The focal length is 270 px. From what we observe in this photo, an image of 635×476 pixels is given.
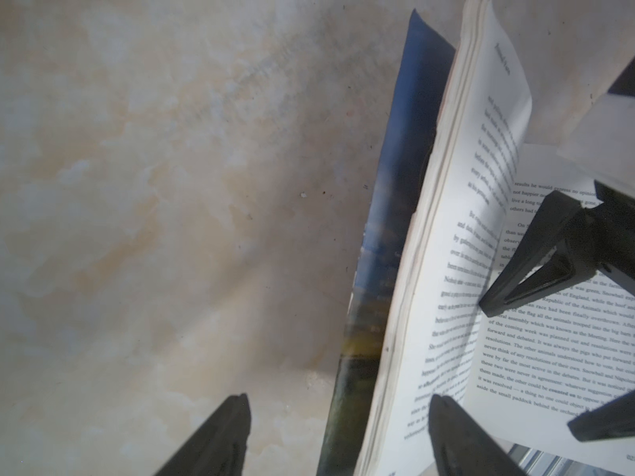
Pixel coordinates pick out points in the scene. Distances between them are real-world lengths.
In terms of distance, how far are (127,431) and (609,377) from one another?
0.32 metres

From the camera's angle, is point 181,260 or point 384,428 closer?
point 384,428

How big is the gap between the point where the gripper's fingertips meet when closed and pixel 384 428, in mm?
29

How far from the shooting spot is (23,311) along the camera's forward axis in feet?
0.45

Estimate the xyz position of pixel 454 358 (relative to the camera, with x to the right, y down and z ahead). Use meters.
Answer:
(0.082, 0.067, 0.155)

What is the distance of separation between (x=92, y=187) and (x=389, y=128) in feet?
0.49

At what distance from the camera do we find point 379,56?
178mm

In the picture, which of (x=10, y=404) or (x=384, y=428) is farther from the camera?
(x=10, y=404)

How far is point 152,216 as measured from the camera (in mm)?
149

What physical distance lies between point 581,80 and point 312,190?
0.27 metres

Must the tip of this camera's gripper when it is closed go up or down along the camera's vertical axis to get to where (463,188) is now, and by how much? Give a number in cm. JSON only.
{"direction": "up", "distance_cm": 7.2}

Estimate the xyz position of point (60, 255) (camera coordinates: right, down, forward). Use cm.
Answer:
(-13.1, 0.8, 13.9)

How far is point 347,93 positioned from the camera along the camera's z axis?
174 mm

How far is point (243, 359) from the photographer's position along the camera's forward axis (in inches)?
6.64

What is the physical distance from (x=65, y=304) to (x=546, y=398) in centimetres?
31.7

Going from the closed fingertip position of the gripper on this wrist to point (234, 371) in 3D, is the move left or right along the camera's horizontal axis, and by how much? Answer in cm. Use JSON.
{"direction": "left", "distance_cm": 5.5}

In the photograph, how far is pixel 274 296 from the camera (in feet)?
0.56

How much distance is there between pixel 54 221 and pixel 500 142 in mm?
228

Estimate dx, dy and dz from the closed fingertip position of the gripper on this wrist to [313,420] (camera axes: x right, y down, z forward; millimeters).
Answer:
(-5, 68, 91)

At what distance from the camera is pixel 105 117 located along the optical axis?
5.51 inches

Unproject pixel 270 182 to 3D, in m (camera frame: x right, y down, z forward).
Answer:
(-0.028, -0.032, 0.165)

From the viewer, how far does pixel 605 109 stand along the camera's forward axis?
85mm

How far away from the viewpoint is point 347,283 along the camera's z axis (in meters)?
0.18

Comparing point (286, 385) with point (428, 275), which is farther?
point (286, 385)

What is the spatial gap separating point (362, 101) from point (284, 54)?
55 mm
